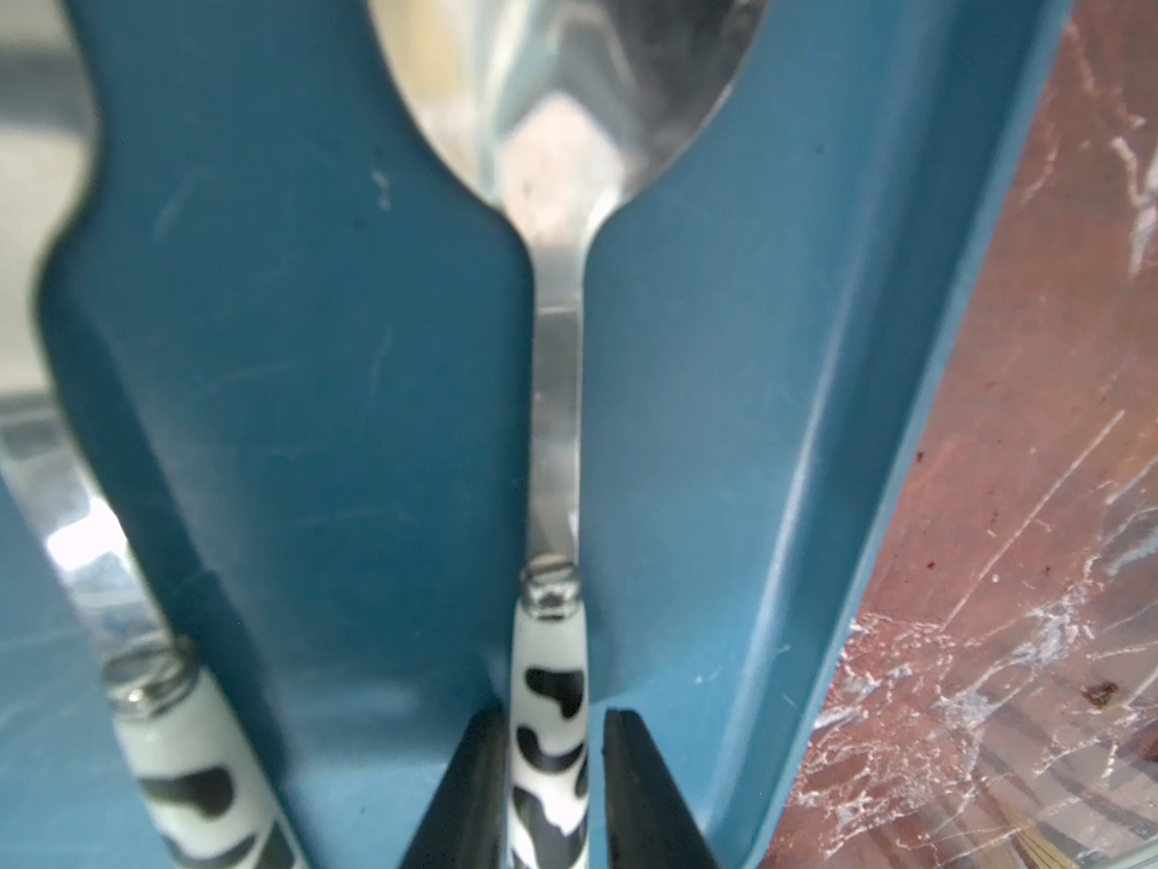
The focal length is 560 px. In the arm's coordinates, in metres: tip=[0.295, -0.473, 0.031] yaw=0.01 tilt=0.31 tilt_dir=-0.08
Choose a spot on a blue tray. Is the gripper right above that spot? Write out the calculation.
Blue tray: at (318, 357)
Spot straight below the gripper: (553, 734)
Offset right in the picture ≈ -0.024 m
Offset up in the picture ≈ 0.067 m
Picture right, in the arm's axes = (cos(yaw), sin(yaw)) = (cos(0.01), sin(0.01)) = (1.000, 0.010)
Picture up, in the arm's axes = (-sin(yaw), cos(yaw)) = (-0.010, 1.000)
Move = offset right × picture right + offset up × picture up = -0.024 × (1.000, 0.010) + 0.067 × (-0.010, 1.000) = (-0.025, 0.067) m
Goal = tip + move = (0.295, -0.473) + (-0.025, 0.067) = (0.270, -0.406) m
Distance to move = √((-0.025)² + 0.067²) = 0.072 m
Lined up (within 0.02 m)? 0.072 ≥ 0.02, so no
